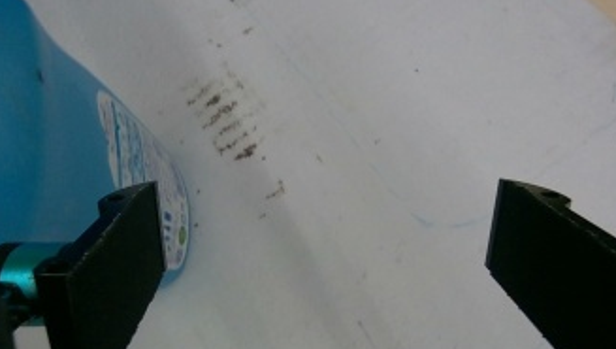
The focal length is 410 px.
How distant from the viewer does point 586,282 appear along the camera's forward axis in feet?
0.245

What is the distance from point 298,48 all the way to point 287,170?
93mm

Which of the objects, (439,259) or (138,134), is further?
(439,259)

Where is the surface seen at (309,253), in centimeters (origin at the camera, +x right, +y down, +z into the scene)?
(0.1, 4.8, 24.9)

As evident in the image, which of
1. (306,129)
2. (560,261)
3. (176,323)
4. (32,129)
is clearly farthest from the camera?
(306,129)

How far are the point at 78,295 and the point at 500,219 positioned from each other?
0.300ft

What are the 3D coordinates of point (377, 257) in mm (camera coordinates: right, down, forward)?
(41, 50, 249)

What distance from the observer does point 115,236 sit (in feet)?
0.246

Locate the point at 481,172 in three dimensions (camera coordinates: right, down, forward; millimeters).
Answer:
(109, -1, 267)

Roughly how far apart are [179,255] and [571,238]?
19.8cm

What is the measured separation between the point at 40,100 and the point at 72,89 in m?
0.026

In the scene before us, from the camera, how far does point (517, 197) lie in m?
0.094

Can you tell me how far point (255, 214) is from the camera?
0.840ft

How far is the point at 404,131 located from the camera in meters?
0.276

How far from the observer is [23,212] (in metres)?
0.110

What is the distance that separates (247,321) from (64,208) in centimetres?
14.2

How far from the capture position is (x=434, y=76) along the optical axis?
29.0 cm

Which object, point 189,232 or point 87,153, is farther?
point 189,232

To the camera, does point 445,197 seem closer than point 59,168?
No

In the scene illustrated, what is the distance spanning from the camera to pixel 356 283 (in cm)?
24.4

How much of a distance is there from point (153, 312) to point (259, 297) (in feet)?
0.207

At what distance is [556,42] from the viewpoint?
0.983 feet

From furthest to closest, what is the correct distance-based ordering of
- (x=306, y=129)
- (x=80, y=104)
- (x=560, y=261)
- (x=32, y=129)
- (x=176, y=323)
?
(x=306, y=129) → (x=176, y=323) → (x=80, y=104) → (x=32, y=129) → (x=560, y=261)
